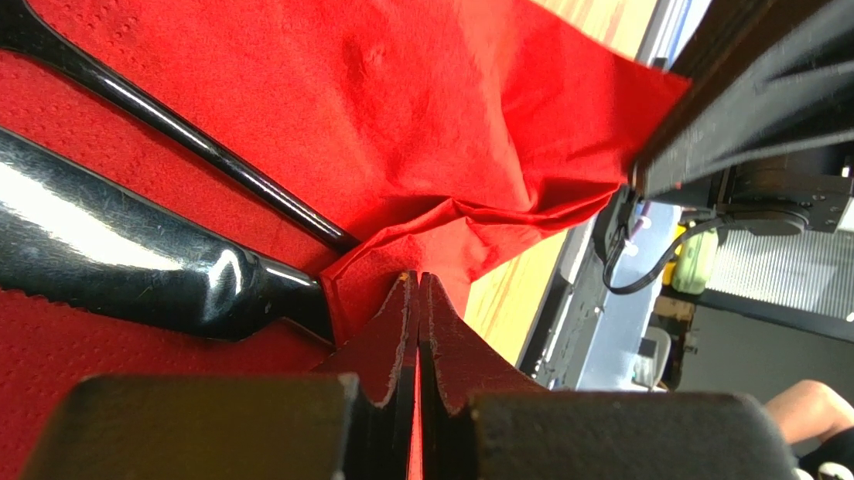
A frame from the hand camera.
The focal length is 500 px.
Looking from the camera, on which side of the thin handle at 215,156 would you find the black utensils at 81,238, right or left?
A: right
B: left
B
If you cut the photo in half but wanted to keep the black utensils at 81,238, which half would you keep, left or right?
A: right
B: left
B
